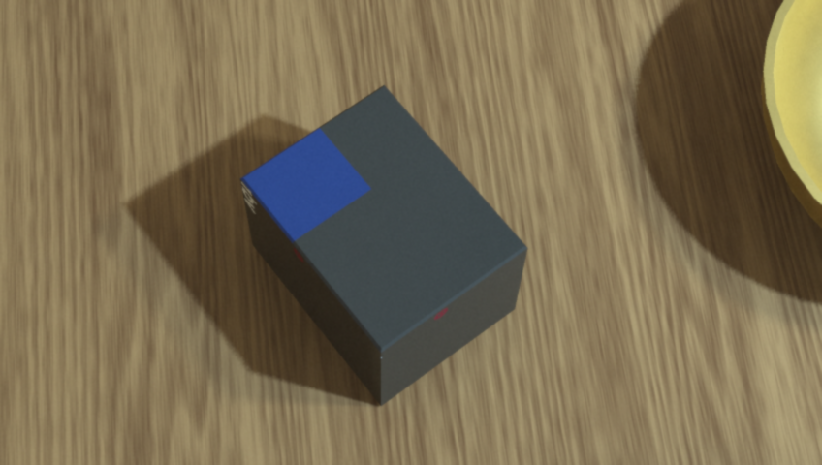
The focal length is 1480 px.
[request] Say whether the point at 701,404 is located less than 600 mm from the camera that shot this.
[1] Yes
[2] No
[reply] 1
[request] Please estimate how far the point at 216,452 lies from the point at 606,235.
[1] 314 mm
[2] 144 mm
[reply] 2
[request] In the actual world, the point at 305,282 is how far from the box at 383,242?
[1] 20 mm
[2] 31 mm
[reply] 2
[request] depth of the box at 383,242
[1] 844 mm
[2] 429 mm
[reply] 2
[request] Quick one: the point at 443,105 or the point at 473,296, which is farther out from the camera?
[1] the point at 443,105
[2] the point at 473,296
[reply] 1
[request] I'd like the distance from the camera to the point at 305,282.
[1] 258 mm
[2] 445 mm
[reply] 2
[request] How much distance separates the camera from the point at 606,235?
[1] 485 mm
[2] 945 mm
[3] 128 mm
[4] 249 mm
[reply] 1
